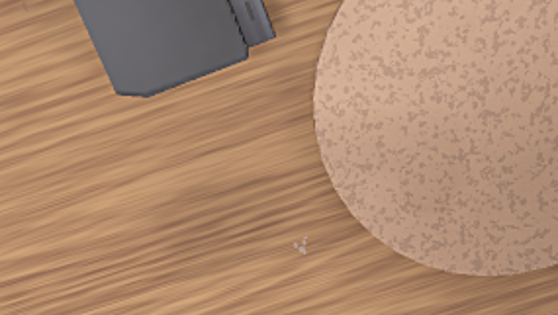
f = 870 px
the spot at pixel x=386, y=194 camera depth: 8.0 inches
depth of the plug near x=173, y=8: 7.2 inches
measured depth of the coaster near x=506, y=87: 7.7 inches
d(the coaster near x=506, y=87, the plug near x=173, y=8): 3.0 inches
